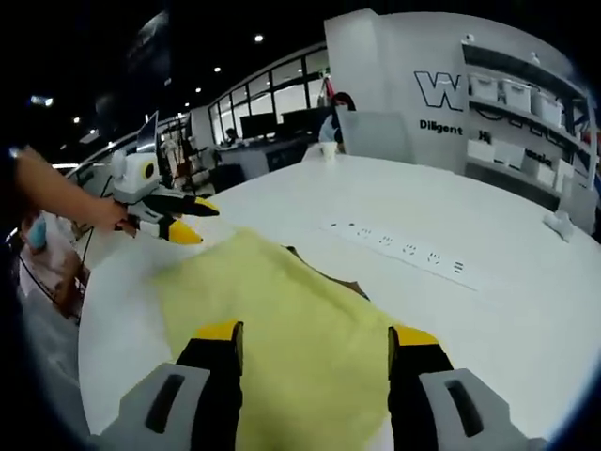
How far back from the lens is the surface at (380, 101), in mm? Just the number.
1848
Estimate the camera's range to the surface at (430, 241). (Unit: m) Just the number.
0.291
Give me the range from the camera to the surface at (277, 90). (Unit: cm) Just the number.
335.8
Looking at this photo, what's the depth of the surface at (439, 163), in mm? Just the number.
1852
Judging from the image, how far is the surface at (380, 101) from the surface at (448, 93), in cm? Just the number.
84.3
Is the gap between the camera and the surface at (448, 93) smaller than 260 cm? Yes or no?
Yes.
